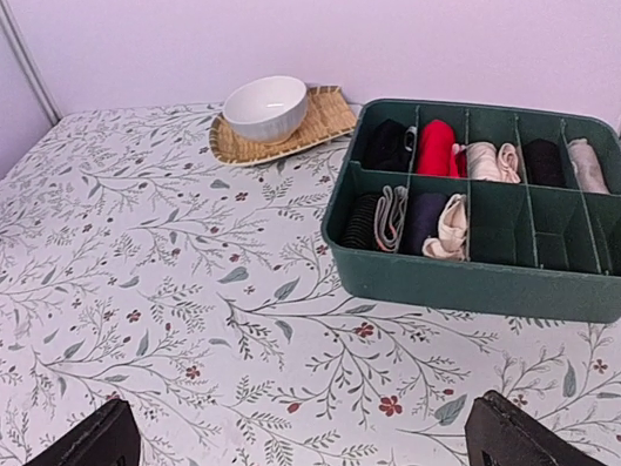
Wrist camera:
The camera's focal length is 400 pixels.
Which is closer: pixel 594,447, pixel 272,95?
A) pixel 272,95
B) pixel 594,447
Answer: B)
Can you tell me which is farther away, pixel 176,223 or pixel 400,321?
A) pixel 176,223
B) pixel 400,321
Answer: A)
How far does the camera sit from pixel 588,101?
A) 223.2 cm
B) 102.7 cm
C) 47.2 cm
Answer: C)
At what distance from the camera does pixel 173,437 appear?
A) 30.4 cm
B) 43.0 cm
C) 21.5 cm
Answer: A)
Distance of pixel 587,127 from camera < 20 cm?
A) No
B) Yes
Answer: A)
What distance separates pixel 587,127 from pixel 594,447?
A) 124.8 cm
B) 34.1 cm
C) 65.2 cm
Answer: B)
